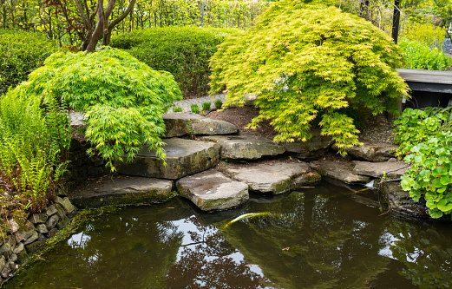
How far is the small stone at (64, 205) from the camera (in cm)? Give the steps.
Opposite edges: (57, 195), (74, 211)
Real size: about 25.8 cm
Size in the image = sqrt((74 - 57)^2 + (211 - 195)^2) = 23 px
Focal length: about 320 px
Depth = focal length * real size / size in the image = 320 * 25.8 / 23 = 359.0 cm
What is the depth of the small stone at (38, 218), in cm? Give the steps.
Opposite edges: (29, 219), (47, 216)
Real size: about 17.5 cm
Size in the image = sqrt((47 - 29)^2 + (219 - 216)^2) = 18 px
Depth = focal length * real size / size in the image = 320 * 17.5 / 18 = 311.1 cm
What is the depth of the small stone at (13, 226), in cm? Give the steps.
Opposite edges: (10, 219), (16, 231)
Real size: about 12.3 cm
Size in the image = sqrt((16 - 10)^2 + (231 - 219)^2) = 13 px
Depth = focal length * real size / size in the image = 320 * 12.3 / 13 = 302.8 cm
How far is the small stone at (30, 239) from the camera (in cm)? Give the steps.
Opposite edges: (36, 231), (24, 244)
Real size: about 17.0 cm
Size in the image = sqrt((36 - 24)^2 + (244 - 231)^2) = 18 px
Depth = focal length * real size / size in the image = 320 * 17.0 / 18 = 302.2 cm
